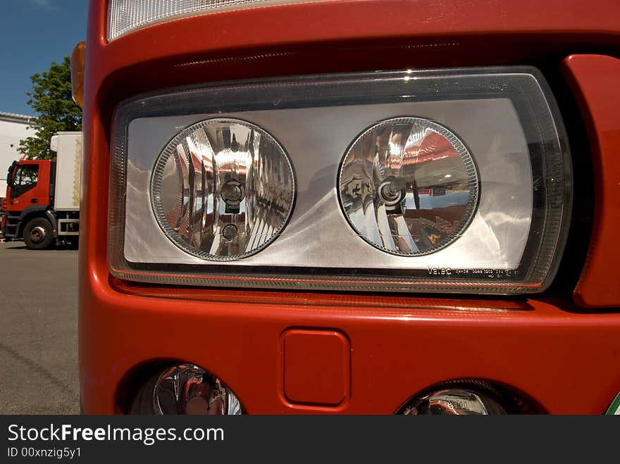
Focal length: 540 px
What's the camera depth reading for the round headlamp reflector seen at (408, 186)? Use cm. Number only. 54.1
In this picture, how far from the camera is the rectangular headlight housing seen at (344, 184)? Use cm. Number only. 55.1
Depth reading at point (524, 389)? Use cm. Number only. 49.1
Guess how far point (370, 148) is from the lens. Use cm. Number only. 54.7
How far does the camera sit from point (456, 329)? Use cm. Number only. 49.1
What's the distance from my viewpoint to point (204, 51)? Use cm. Number only. 52.8
